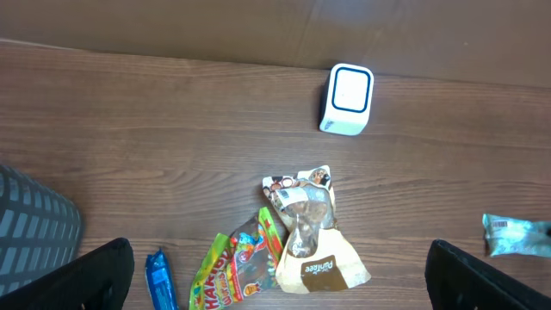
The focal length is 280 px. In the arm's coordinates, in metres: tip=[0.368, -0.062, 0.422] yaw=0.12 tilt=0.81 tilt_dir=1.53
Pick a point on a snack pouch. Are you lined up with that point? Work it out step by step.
Snack pouch: at (236, 274)
Spot straight below the gripper: (236, 255)
Offset right in the picture ≈ 0.002 m
Offset up in the picture ≈ -0.028 m
Picture right, in the arm's axes = (cos(yaw), sin(yaw)) = (cos(0.12), sin(0.12)) = (0.993, 0.120)
Picture up, in the arm's axes = (-sin(yaw), cos(yaw)) = (-0.120, 0.993)
Move = offset right × picture right + offset up × picture up = 0.002 × (0.993, 0.120) + (-0.028) × (-0.120, 0.993) = (0.005, -0.028) m
New position = tip + move = (0.368, -0.062) + (0.005, -0.028) = (0.373, -0.090) m
Distance to move = √(0.005² + (-0.028)²) = 0.028 m
Lined up (within 0.02 m)? 0.028 ≥ 0.02, so no
